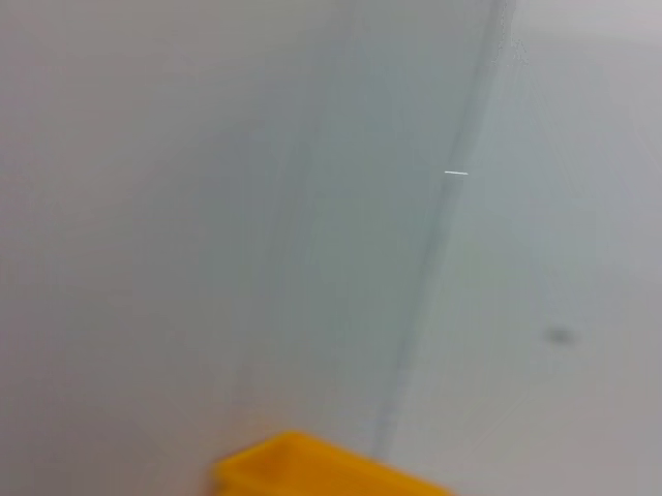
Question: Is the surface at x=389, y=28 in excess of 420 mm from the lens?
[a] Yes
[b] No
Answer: a

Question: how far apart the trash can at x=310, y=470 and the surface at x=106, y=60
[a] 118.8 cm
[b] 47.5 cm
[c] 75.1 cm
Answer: b

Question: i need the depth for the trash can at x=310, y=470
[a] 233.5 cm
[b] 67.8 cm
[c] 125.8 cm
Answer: b

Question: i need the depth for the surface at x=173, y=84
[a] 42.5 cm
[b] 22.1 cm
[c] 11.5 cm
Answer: a

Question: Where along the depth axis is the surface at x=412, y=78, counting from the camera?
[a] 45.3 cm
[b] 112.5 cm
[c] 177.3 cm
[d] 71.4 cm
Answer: d

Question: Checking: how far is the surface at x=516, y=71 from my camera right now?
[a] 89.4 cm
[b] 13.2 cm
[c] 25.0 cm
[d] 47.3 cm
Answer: a

